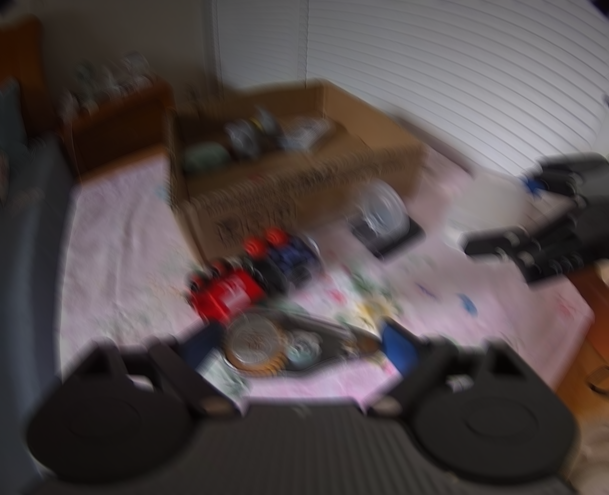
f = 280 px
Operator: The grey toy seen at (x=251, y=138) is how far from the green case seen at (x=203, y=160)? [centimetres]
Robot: Somewhere around 6.3 centimeters.
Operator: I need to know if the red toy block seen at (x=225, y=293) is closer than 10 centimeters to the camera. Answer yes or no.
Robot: No
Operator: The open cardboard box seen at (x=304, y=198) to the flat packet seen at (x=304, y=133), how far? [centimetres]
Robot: Straight line: 16.4 centimeters.
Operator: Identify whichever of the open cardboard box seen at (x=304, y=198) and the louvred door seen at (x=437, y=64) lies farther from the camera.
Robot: The louvred door lies farther out.
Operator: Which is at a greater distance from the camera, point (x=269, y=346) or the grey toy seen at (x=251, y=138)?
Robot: The grey toy seen at (x=251, y=138) is deeper.
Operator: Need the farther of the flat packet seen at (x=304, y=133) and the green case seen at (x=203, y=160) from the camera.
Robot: That would be the flat packet.
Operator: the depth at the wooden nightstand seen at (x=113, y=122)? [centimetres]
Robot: I'd say 80.3 centimeters.
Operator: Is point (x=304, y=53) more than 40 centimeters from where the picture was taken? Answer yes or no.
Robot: Yes
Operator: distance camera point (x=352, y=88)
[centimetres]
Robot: Approximately 62.5 centimeters.
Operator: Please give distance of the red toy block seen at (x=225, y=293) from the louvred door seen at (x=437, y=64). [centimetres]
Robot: About 55.4 centimeters, straight-line.
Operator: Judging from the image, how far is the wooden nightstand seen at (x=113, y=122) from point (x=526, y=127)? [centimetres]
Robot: About 122.0 centimeters apart.
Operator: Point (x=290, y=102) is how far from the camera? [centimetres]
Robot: It's roughly 40.9 centimeters from the lens.
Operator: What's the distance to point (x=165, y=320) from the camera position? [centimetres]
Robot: Around 22.2 centimeters.
